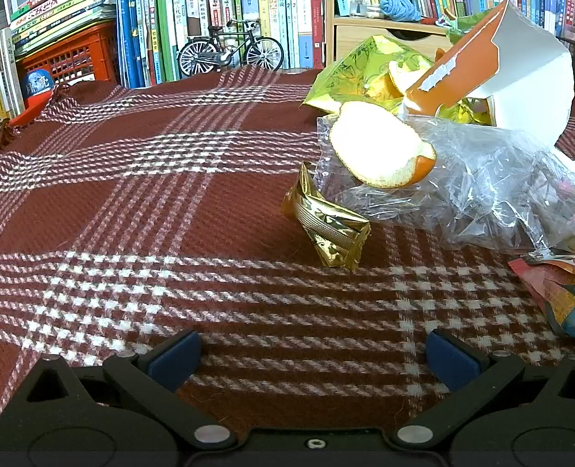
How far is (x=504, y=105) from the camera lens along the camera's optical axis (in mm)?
235

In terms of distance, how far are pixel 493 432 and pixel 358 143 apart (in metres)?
0.152

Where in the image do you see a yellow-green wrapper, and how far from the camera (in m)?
(364, 74), 0.282 m

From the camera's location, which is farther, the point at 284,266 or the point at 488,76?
the point at 284,266

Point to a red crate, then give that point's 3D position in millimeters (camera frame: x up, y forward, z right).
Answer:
[70, 58], at (312, 465, -389)

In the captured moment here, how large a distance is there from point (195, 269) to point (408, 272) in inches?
4.46

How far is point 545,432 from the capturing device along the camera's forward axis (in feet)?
0.144

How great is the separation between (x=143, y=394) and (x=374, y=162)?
0.480 ft

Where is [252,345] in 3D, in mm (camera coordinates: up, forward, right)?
(-49, 147, -16)

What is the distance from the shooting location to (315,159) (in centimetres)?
26.2

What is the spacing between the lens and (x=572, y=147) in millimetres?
289

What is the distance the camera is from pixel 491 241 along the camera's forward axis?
0.155 m

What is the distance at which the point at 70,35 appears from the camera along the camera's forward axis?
0.431 m

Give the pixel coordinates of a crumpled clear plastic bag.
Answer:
(479, 194)

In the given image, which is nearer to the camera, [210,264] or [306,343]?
[306,343]

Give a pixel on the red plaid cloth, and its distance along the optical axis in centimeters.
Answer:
(155, 217), 21.9 centimeters

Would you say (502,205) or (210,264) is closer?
(502,205)

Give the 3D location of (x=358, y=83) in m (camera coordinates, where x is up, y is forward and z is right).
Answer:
(0.132, 0.279, 0.060)

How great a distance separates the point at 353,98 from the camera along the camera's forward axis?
0.879 feet

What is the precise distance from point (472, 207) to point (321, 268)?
8.3cm

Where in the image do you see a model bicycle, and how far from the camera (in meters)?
(230, 51), 0.505 meters

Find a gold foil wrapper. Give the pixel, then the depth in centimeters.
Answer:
(329, 227), 16.9 centimeters

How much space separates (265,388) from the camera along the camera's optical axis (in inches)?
5.17
